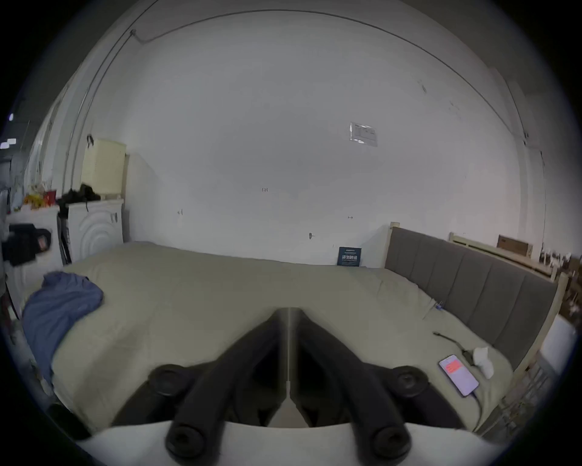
The z-distance from the camera to the point at (425, 254) is 72.8 cm.
Looking at the point at (301, 229) and the point at (438, 246), the camera sits closer to the point at (438, 246).
In the real scene, the point at (425, 254) and the point at (438, 246) are separated by 10.0 cm, point to point.
